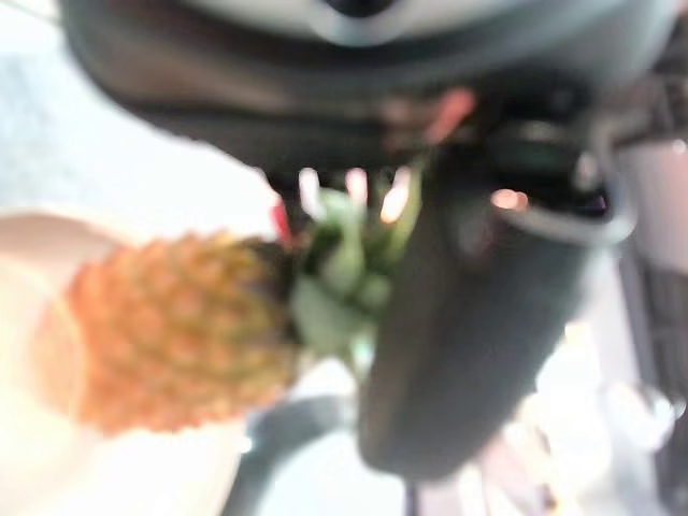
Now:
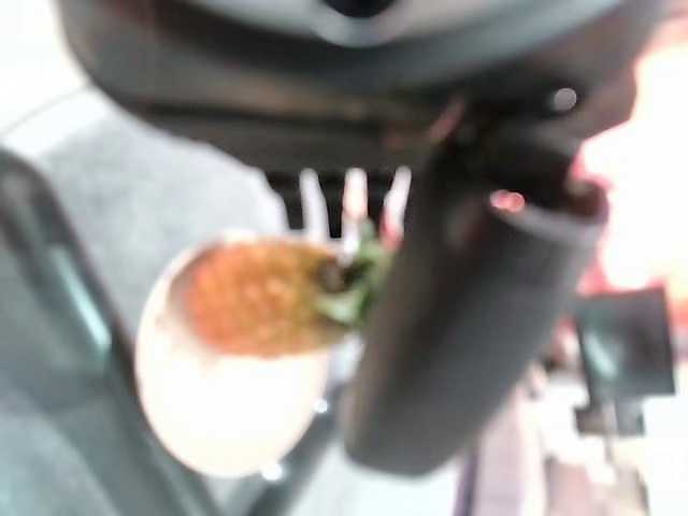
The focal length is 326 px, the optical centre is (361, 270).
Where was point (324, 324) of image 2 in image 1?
moved
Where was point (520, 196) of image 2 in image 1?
on the gripper
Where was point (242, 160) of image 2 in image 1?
on the gripper
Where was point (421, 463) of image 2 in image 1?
on the gripper
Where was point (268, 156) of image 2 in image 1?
on the gripper
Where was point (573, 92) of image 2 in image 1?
on the gripper
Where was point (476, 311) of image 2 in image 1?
on the gripper
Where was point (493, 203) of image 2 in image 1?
on the gripper
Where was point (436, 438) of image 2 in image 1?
on the gripper
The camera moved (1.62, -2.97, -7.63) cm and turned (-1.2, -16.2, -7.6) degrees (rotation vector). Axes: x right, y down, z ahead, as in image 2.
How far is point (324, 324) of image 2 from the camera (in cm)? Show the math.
In image 1: it moved, so can't triangulate
Depth by eye ≈ 12.2 cm
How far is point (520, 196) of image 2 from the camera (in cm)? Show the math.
In image 1: it moves with the camera, so can't triangulate
Depth by eye ≈ 5.7 cm
